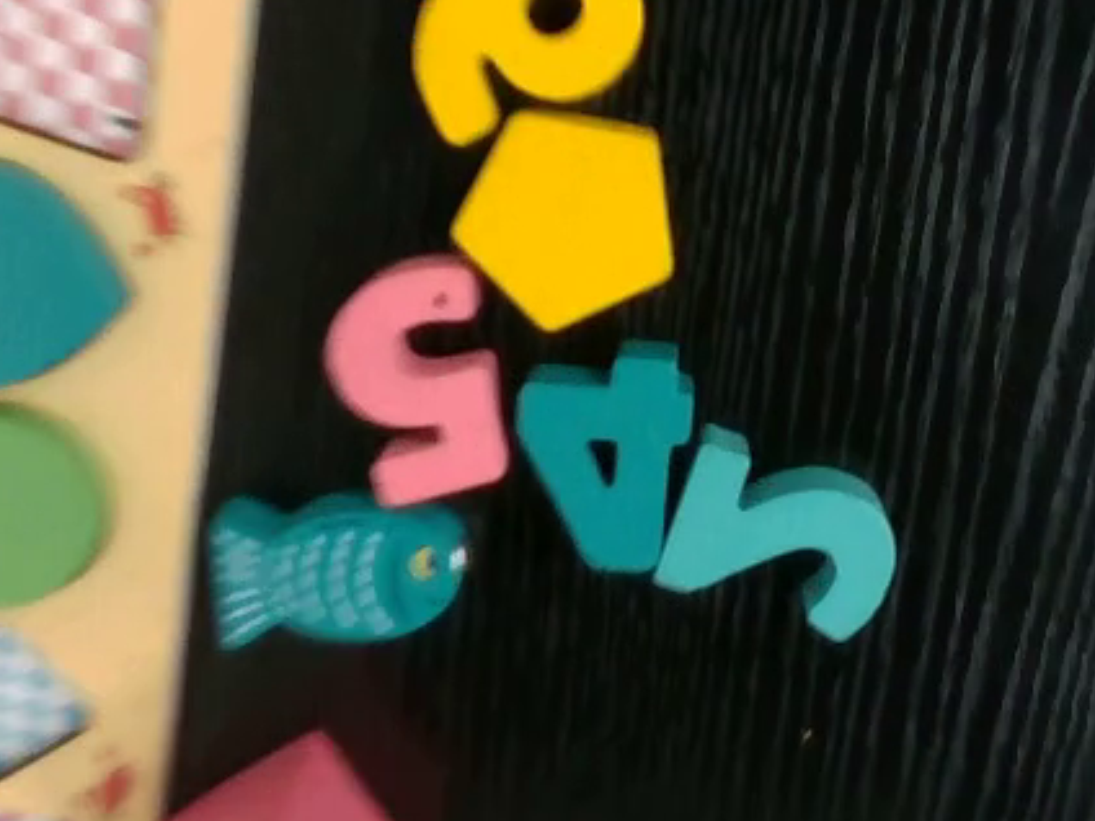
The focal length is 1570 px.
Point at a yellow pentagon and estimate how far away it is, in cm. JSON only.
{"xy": [561, 218], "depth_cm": 24.2}
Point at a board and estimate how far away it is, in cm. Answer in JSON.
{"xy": [143, 156], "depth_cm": 24.7}
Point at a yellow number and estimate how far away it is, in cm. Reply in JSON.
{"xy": [473, 24], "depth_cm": 23.7}
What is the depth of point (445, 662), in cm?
26.3
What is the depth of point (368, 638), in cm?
25.6
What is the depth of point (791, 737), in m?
0.263
